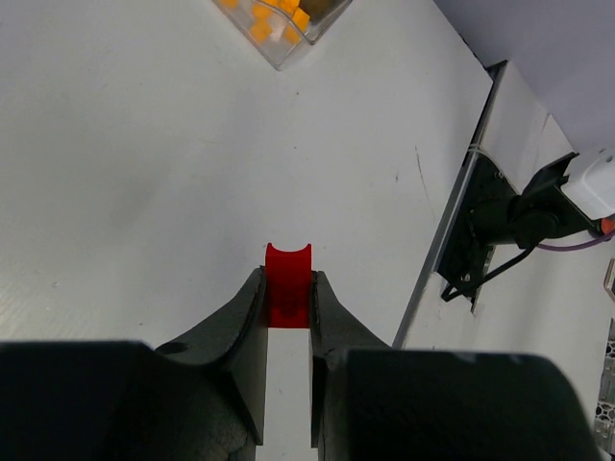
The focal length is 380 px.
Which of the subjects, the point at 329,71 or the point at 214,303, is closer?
the point at 214,303

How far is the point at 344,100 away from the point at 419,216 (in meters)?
0.169

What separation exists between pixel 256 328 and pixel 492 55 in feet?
2.212

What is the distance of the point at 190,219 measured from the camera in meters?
0.321

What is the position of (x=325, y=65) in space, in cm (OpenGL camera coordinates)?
(2.1, 18.3, -41.0)

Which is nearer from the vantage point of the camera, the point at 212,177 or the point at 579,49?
the point at 212,177

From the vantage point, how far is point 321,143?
39.9 cm

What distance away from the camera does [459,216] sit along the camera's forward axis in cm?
49.4

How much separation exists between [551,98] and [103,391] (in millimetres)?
764

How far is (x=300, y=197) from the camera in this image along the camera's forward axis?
380mm

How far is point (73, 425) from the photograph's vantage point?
3.1 cm

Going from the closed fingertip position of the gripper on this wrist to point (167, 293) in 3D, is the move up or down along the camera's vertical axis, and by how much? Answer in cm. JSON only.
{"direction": "down", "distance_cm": 3.2}

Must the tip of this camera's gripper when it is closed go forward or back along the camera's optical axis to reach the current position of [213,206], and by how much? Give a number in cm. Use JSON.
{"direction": "forward", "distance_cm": 18.3}

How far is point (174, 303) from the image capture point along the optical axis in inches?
12.13

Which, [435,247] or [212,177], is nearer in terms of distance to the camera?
[212,177]

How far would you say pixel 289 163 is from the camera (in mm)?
377

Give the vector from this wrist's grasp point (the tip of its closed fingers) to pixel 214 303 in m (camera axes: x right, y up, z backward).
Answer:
(-0.073, -0.043, -0.176)

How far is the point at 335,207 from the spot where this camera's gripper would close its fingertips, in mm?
260

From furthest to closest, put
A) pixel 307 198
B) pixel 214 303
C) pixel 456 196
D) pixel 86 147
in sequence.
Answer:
pixel 456 196
pixel 307 198
pixel 214 303
pixel 86 147

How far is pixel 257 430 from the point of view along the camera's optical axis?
67 millimetres

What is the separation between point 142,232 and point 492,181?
1.550 ft

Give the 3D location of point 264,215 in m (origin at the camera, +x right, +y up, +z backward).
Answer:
(-0.039, 0.016, -0.357)

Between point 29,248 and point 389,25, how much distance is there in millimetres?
455

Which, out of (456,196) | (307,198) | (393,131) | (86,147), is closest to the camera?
(86,147)

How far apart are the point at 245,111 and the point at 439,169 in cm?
27.6

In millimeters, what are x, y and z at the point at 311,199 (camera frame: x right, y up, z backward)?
(6, 35, -387)

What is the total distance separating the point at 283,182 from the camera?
372 mm
